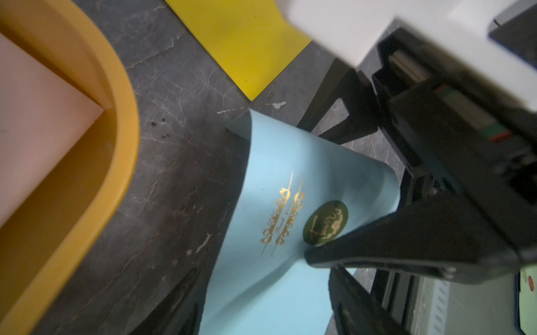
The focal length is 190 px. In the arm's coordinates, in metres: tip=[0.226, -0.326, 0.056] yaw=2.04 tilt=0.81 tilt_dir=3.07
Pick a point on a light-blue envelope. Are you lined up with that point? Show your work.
Light-blue envelope: pixel (279, 162)
Spot straight below the gripper: (235, 255)
Offset right in the picture ≈ -0.004 m
Offset up in the picture ≈ 0.050 m
Picture right, in the arm's axes = (cos(yaw), sin(yaw)) = (cos(2.04), sin(2.04)) = (-0.452, 0.892)
Picture up, in the arm's axes = (-sin(yaw), cos(yaw)) = (-0.892, -0.452)
Move = offset right × picture right + offset up × picture up = -0.004 × (-0.452, 0.892) + 0.050 × (-0.892, -0.452) = (-0.043, -0.026) m
New position = tip + move = (0.226, -0.326) + (-0.043, -0.026) = (0.183, -0.352) m
Length of the move = √((-0.043)² + (-0.026)²) = 0.050 m
Lined up (within 0.02 m)? 0.050 ≥ 0.02, so no
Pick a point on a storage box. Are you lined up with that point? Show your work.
Storage box: pixel (124, 139)
Spot straight below the gripper: (235, 255)
Offset right in the picture ≈ -0.062 m
Offset up in the picture ≈ 0.050 m
Picture right, in the arm's axes = (cos(yaw), sin(yaw)) = (cos(2.04), sin(2.04)) = (-0.452, 0.892)
Picture up, in the arm's axes = (-sin(yaw), cos(yaw)) = (-0.892, -0.452)
Move = offset right × picture right + offset up × picture up = -0.062 × (-0.452, 0.892) + 0.050 × (-0.892, -0.452) = (-0.017, -0.078) m
New position = tip + move = (0.226, -0.326) + (-0.017, -0.078) = (0.209, -0.404) m
Length of the move = √((-0.017)² + (-0.078)²) = 0.080 m
Lined up (within 0.02 m)? 0.080 ≥ 0.02, so no
